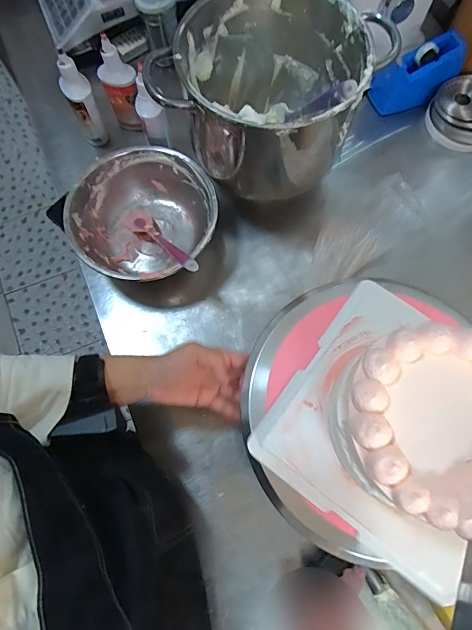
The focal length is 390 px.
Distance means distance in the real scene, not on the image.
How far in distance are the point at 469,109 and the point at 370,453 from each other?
2.081 ft

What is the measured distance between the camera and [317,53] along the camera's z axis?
0.546 meters

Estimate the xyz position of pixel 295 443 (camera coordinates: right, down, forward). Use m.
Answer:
(0.060, 0.128, 0.387)

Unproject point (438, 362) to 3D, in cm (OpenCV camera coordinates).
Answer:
(16.9, 3.9, 32.4)

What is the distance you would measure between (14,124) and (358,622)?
1950 mm

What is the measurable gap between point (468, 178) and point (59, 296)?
1274 mm

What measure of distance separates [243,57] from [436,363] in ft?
1.687

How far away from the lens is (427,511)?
281 mm

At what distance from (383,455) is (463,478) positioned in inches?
2.53

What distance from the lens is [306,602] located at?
473mm

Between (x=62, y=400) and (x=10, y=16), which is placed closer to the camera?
(x=62, y=400)

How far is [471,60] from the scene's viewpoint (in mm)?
652

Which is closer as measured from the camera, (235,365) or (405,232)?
(235,365)

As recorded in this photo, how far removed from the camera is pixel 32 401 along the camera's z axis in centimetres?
37.6

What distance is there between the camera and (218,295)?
1.938 ft

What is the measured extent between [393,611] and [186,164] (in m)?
0.633

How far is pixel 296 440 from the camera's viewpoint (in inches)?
15.25

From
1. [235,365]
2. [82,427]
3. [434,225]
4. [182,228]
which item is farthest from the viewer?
[434,225]

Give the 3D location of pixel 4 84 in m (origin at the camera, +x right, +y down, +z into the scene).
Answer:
(-0.968, -0.964, 1.619)

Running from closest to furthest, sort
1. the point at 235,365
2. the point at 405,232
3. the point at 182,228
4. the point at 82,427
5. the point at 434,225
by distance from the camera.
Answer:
1. the point at 82,427
2. the point at 235,365
3. the point at 405,232
4. the point at 182,228
5. the point at 434,225

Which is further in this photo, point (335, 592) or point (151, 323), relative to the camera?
point (151, 323)

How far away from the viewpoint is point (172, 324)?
577 mm

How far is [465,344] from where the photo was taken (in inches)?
12.29
